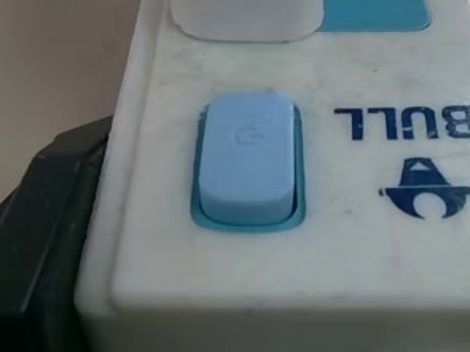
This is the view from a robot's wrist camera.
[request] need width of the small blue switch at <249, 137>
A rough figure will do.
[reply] 12 millimeters
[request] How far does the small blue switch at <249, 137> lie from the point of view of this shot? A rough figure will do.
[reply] 75 millimeters
